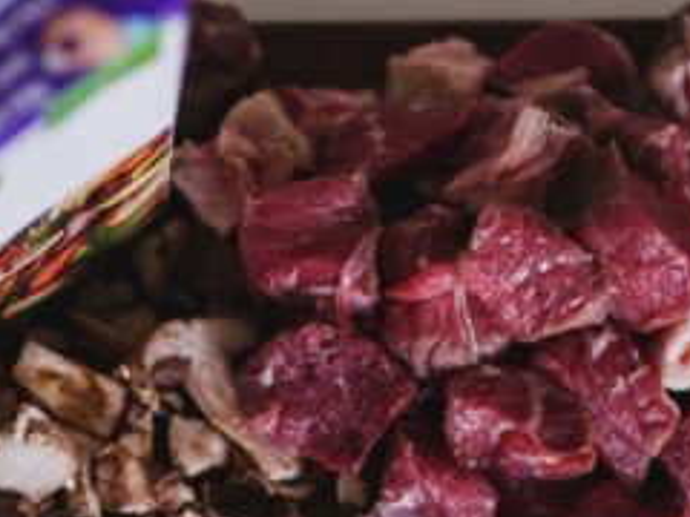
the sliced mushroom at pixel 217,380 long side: 4.8 centimeters
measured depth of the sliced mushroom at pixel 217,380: 58.8 centimeters
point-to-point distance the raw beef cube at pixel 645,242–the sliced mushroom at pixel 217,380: 10.9 centimeters
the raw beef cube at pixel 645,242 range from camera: 56.4 centimeters
